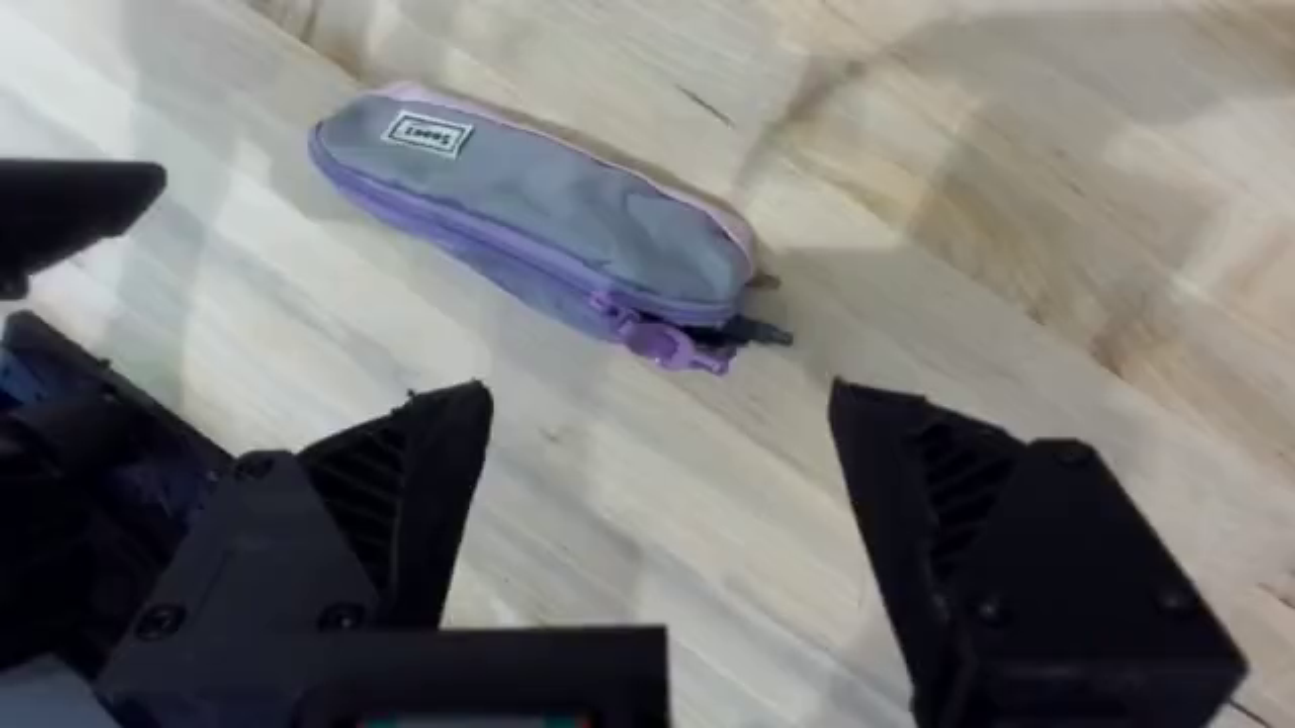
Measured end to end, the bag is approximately 0.218 m.
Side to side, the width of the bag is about 0.078 m.
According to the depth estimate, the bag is 0.332 m from the camera.
